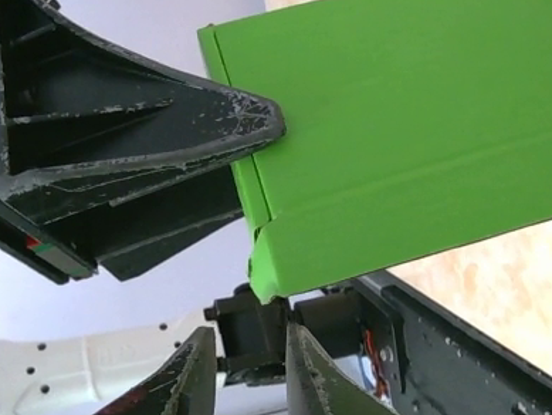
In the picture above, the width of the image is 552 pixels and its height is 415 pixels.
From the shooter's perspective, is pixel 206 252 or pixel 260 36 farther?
pixel 206 252

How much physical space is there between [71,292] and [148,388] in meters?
0.762

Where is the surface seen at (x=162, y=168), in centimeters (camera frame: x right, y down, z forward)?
(-3.3, -1.1, 16.1)

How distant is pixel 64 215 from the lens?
0.166 m

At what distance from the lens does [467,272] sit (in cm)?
31.8

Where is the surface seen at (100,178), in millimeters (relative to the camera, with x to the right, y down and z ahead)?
(-49, -8, 156)

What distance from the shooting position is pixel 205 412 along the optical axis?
11.7cm

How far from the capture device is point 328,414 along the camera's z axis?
0.084 metres

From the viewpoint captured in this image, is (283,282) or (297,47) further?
(297,47)

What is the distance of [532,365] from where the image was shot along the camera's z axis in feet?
0.886

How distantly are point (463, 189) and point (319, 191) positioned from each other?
0.039 m

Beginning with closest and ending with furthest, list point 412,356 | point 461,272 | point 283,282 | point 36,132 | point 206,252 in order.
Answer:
point 283,282 < point 36,132 < point 461,272 < point 412,356 < point 206,252

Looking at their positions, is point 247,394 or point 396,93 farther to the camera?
point 247,394

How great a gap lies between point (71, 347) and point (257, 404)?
17.95 inches

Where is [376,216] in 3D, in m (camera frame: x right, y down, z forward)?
(0.027, 0.003, 0.152)

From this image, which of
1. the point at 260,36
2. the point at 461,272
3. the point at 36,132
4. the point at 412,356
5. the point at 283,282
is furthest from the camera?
the point at 412,356

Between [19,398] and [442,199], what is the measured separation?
40.0 cm

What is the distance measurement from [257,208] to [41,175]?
2.35 inches

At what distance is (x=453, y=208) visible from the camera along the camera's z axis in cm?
15.2

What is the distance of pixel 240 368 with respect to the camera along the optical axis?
46.7 centimetres

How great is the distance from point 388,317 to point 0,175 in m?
0.353

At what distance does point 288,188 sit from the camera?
159 mm

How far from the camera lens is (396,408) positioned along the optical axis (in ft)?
1.555
